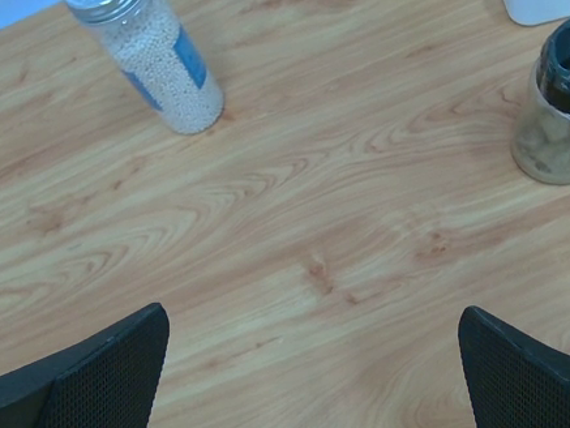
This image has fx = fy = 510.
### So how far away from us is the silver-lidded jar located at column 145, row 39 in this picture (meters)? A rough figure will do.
0.38 meters.

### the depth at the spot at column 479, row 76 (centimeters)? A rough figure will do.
42 centimeters.

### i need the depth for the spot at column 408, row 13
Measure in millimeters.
461 millimeters.

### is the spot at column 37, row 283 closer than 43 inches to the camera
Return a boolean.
True

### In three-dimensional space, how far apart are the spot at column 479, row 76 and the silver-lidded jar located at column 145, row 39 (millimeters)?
261 millimeters.

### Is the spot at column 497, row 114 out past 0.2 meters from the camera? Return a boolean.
True

